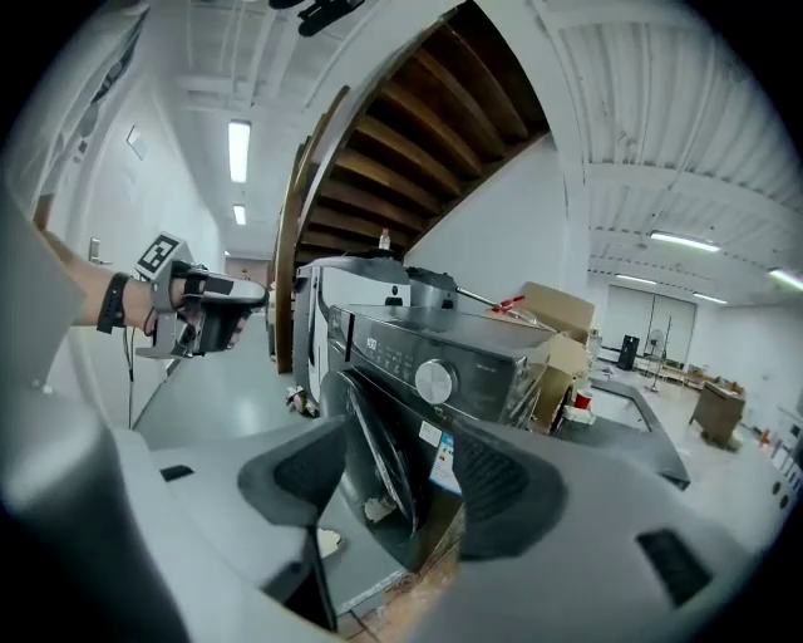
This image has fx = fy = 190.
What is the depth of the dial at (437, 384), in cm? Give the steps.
Real size ≈ 6.2 cm
Opposite edges: (426, 362), (445, 400)
Size in the image = √((445 − 426)² + (400 − 362)²) = 42 px
Distance = focal length × real size ÷ size in the image = 190 × 6.2 ÷ 42 = 28.0 cm
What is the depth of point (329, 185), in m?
1.204
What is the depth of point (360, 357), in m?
0.444
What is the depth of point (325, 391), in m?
0.550
